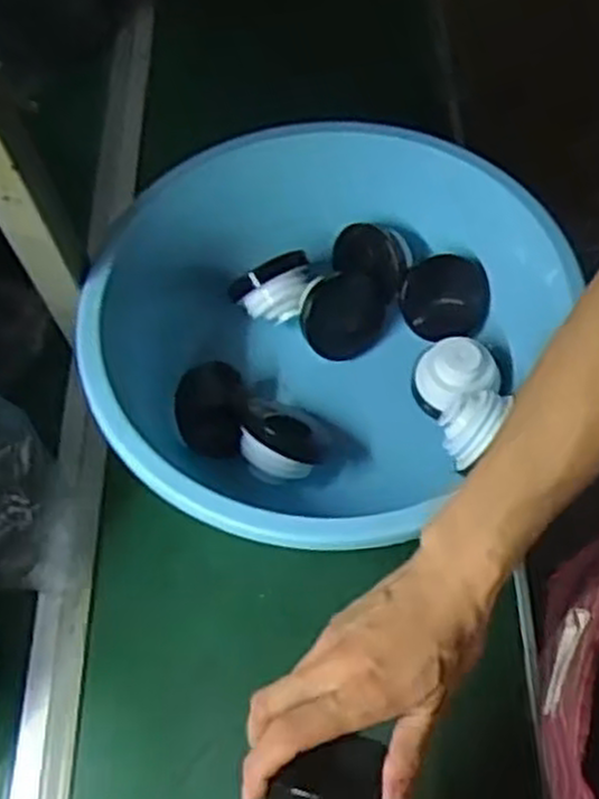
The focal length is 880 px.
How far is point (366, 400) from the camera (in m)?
0.639
